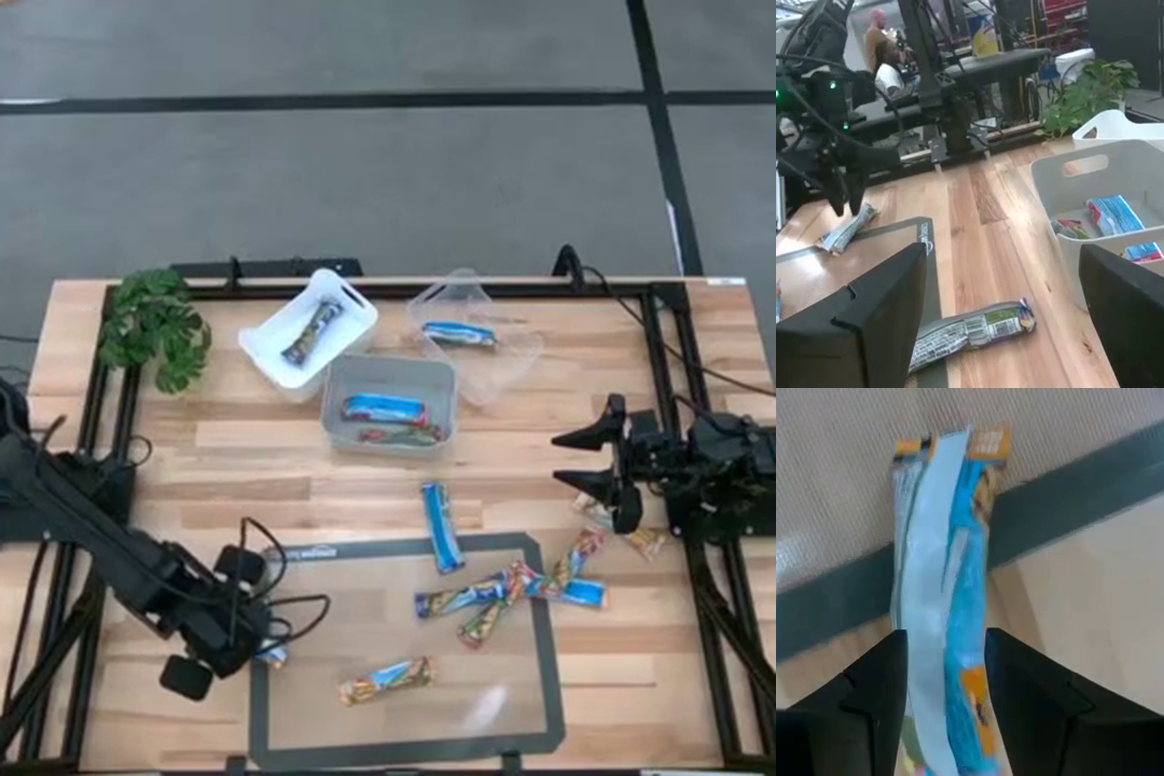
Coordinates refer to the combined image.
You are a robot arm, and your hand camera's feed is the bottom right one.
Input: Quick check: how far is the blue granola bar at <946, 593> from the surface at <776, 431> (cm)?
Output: 9.4cm.
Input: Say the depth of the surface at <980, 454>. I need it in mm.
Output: 131mm.
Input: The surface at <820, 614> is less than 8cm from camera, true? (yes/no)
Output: No.
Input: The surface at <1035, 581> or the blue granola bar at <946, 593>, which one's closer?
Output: The blue granola bar at <946, 593>.
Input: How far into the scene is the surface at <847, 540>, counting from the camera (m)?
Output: 0.140m.
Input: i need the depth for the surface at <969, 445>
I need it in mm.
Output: 129mm.
